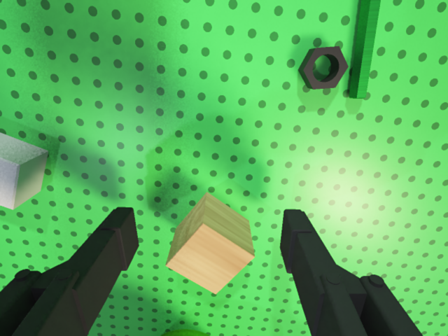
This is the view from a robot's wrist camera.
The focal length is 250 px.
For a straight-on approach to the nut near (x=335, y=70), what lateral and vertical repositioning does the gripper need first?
Right: 6.5 cm, then up: 8.1 cm
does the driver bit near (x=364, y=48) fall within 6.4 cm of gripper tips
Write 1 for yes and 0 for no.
0
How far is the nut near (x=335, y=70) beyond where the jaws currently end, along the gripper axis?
Approx. 2.3 cm
